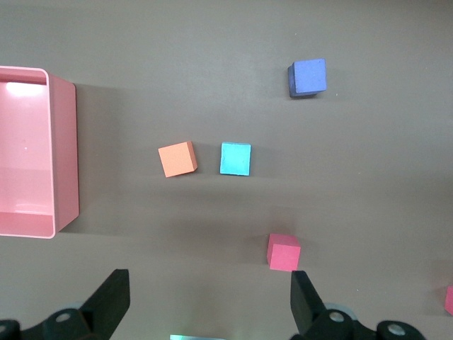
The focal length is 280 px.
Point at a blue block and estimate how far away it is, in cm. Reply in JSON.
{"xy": [235, 161], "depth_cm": 54.5}
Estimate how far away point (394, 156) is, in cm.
60.1
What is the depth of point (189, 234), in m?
0.642
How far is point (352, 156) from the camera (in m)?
0.603
